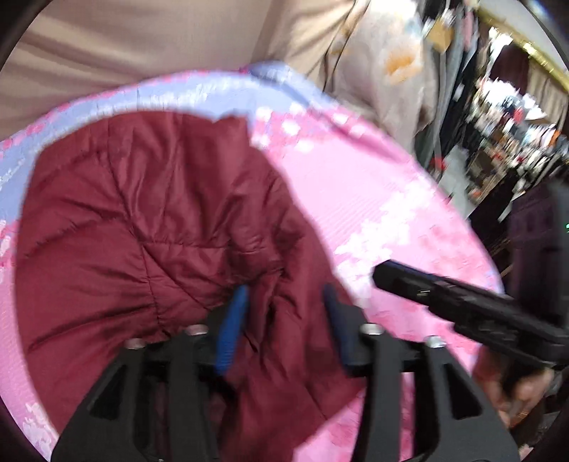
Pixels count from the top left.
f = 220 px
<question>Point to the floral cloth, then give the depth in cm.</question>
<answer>391,64, 37 centimetres</answer>
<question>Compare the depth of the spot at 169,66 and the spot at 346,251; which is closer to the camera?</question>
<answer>the spot at 346,251</answer>
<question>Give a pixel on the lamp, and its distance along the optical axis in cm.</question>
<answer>lamp not visible</answer>
